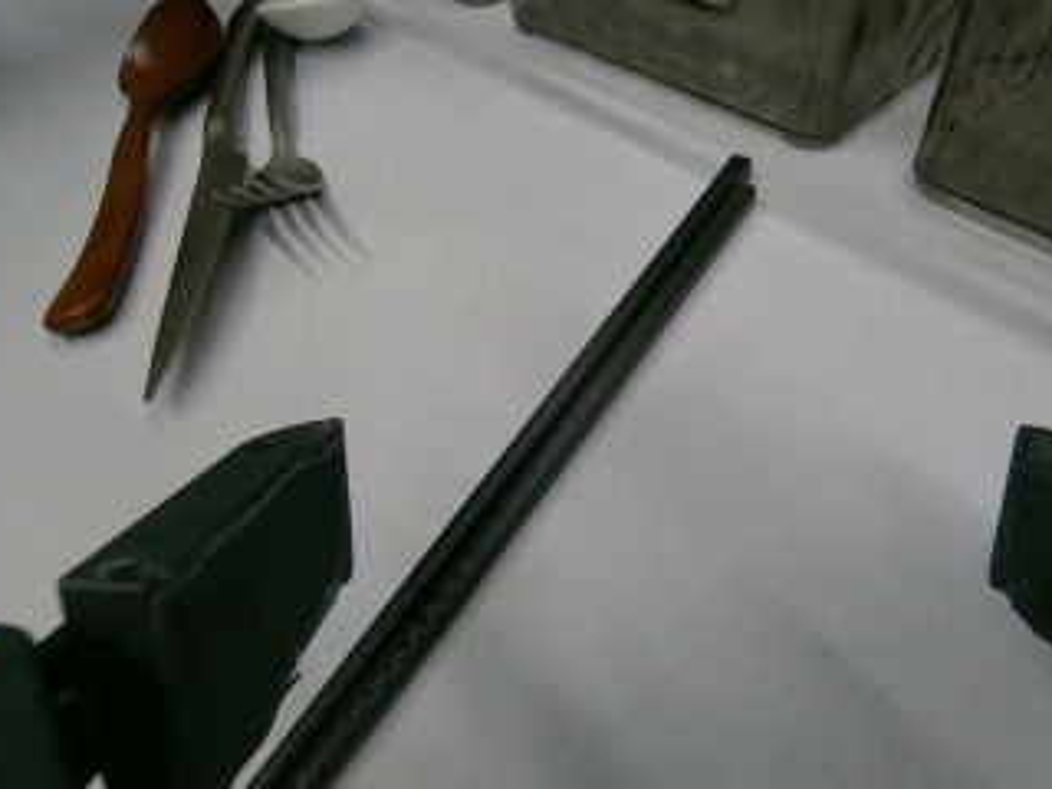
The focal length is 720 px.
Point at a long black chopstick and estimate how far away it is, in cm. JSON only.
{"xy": [350, 708], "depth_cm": 12.0}
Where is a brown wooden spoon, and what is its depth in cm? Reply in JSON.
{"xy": [179, 41], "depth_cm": 26.7}
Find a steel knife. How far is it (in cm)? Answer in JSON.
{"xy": [221, 172], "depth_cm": 22.4}
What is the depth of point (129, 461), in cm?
16.1
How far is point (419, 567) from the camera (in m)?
0.135
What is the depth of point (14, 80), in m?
0.297
